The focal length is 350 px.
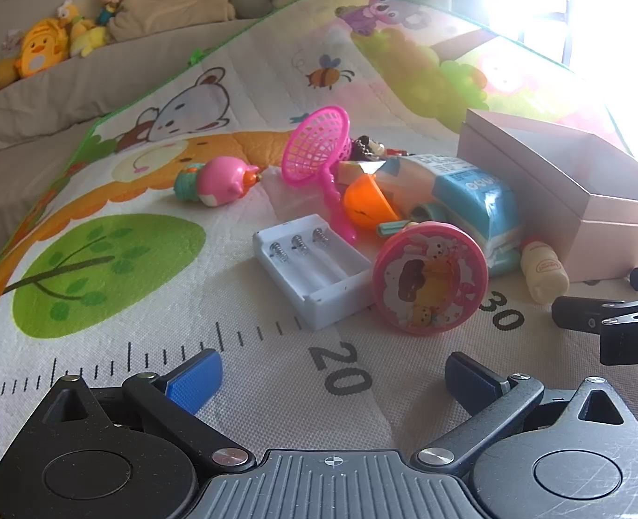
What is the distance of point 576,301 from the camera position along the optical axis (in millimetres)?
150

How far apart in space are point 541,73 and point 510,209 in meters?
0.445

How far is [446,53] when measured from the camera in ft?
1.574

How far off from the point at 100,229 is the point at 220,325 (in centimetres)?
16.7

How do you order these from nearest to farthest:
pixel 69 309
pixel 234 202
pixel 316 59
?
pixel 69 309
pixel 234 202
pixel 316 59

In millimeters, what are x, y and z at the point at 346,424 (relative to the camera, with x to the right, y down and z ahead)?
(11, 67, 130)

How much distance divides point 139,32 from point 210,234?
3.798 feet

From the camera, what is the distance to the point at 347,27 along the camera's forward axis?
525 millimetres

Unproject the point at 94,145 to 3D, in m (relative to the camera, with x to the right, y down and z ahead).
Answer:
(-0.475, -0.243, 0.601)

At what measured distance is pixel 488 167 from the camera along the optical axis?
10.40 inches

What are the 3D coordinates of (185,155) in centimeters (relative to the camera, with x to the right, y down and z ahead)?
(-15.9, -12.3, 37.9)

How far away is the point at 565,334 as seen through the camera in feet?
0.530

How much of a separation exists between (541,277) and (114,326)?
0.246 metres

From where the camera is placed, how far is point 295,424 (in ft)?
0.429

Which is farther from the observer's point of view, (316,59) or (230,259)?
(316,59)

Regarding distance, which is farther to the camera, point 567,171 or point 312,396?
point 567,171

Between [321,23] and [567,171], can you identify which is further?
[321,23]

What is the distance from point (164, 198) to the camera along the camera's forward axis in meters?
0.287

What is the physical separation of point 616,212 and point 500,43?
47.3 centimetres

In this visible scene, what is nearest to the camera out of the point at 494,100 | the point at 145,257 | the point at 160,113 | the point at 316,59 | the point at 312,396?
the point at 312,396

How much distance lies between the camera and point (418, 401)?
13.8 centimetres

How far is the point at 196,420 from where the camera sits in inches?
2.91

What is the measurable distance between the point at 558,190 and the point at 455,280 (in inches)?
4.22
